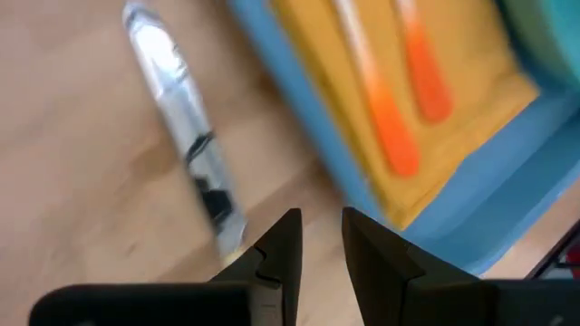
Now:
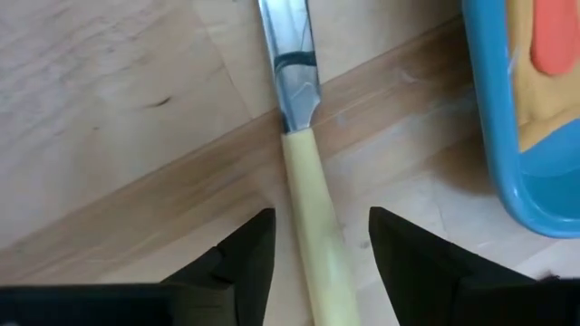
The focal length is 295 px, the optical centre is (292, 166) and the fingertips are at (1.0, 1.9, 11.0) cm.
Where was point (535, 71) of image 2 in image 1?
[390, 178]
